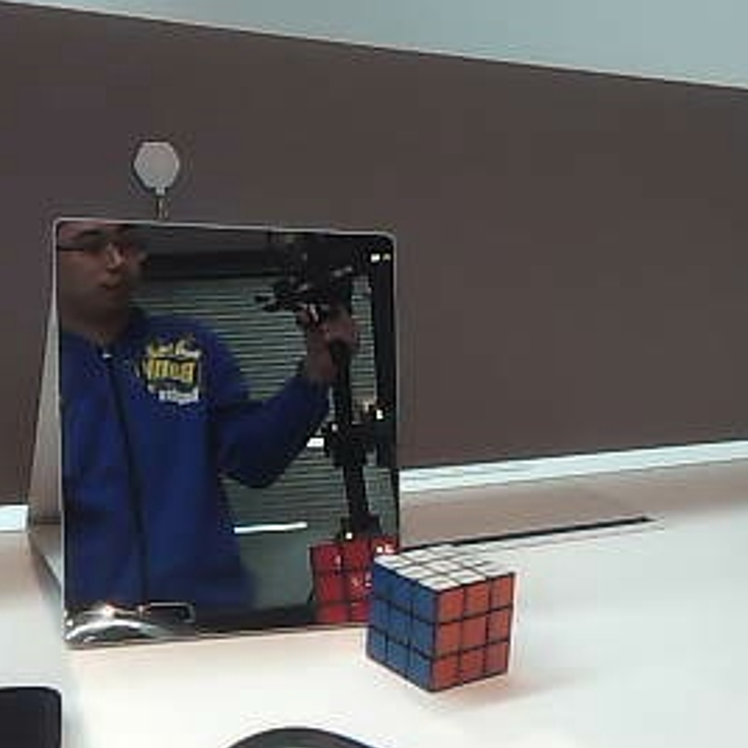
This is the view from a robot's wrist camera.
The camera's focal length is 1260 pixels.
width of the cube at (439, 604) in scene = 0.08 m
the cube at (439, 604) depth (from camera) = 0.65 m
